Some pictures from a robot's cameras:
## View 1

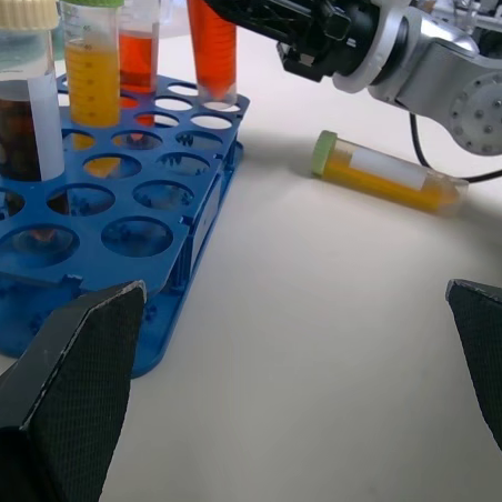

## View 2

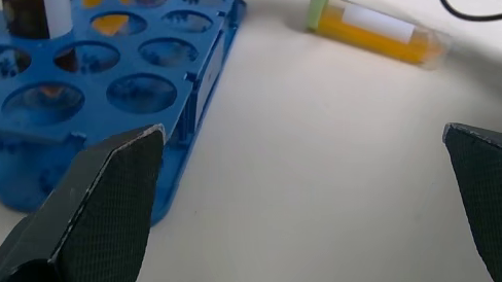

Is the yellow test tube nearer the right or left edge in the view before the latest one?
right
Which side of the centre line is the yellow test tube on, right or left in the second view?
right
